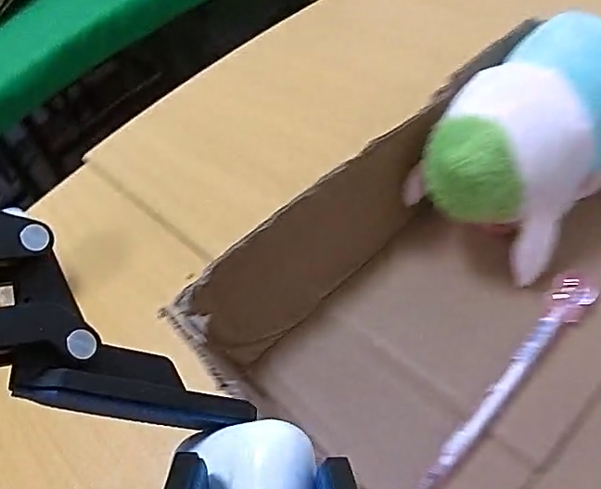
[request] Please identify which of the pink pen near (507, 384) and the yellow wooden table near (108, 254) is nearest the camera.
[reply] The pink pen.
[request] Is the open cardboard box near (313, 226) or the surface at (249, 32) the nearer one?
[reply] The open cardboard box near (313, 226).
[request] Between the green-covered table near (90, 22) and the plush toy near (535, 115), which is at greater depth?
[reply] The green-covered table.
[request] Would you say the surface at (35, 302) sits under 0.076 m away from the camera?
[reply] Nope.
[request] what depth is the surface at (115, 141) at
Measure in m.
[reply] Approx. 0.583 m.
[request] What's the depth to the surface at (475, 316), in m?
[reply] Approx. 0.323 m.
[request] Does the surface at (391, 144) lie beyond 0.2 m of the camera?
[reply] Yep.
[request] depth of the surface at (34, 381)
Measure in m.
[reply] Approx. 0.111 m.
